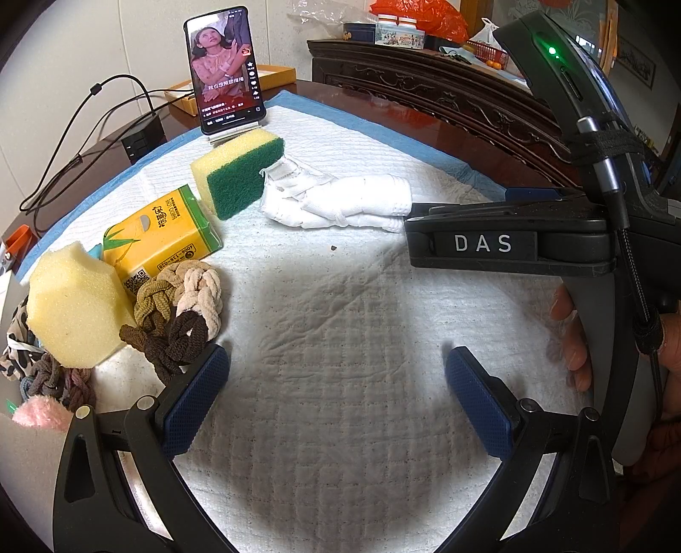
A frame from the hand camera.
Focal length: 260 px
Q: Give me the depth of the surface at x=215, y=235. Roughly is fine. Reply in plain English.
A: The surface at x=215, y=235 has a depth from the camera of 0.14 m.
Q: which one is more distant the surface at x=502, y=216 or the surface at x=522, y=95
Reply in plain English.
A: Between the surface at x=502, y=216 and the surface at x=522, y=95, the one lying at greater depth is the surface at x=522, y=95.
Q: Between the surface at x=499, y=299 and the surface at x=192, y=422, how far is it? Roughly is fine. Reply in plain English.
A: The real-world distance between the surface at x=192, y=422 and the surface at x=499, y=299 is approximately 0.16 m.
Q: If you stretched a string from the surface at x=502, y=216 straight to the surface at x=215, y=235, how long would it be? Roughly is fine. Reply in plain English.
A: A straight line from the surface at x=502, y=216 to the surface at x=215, y=235 would be 0.14 m long.
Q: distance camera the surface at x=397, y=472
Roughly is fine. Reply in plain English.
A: The surface at x=397, y=472 lies at roughly 0.08 m from the camera.
